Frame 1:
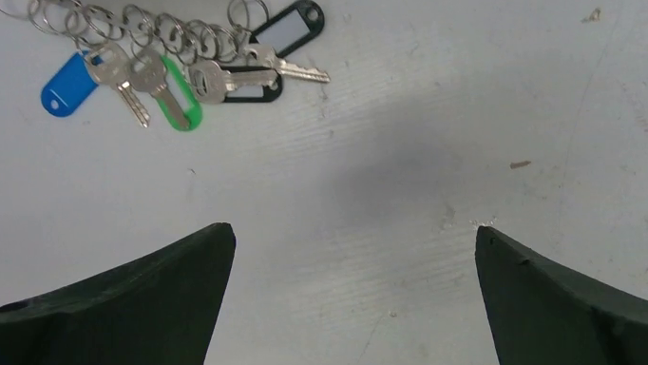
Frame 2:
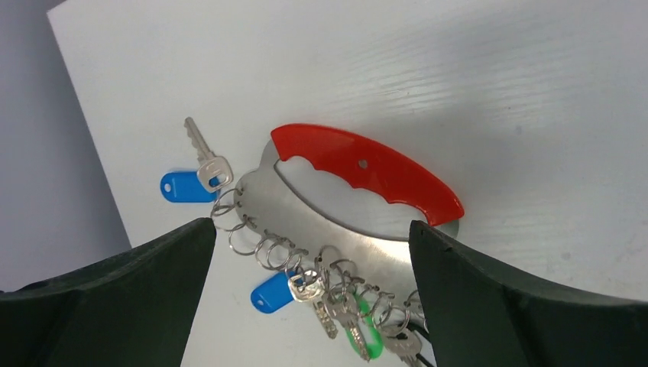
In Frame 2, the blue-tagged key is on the left.
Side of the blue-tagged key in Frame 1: left.
